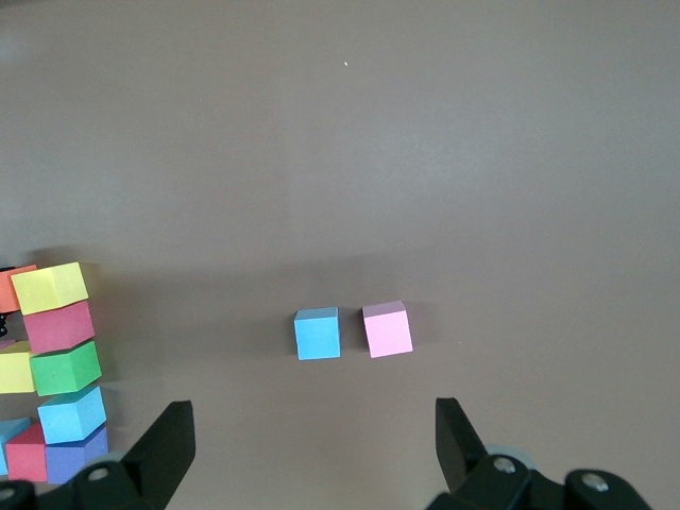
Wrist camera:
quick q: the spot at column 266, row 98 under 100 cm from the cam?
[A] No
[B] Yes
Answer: [B] Yes
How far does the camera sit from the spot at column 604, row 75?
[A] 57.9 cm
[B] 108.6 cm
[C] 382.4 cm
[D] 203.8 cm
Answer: [A] 57.9 cm
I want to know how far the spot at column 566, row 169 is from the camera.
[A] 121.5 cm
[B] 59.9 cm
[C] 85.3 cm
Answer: [B] 59.9 cm
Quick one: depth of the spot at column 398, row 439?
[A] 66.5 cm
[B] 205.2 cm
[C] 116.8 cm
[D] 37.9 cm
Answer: [A] 66.5 cm
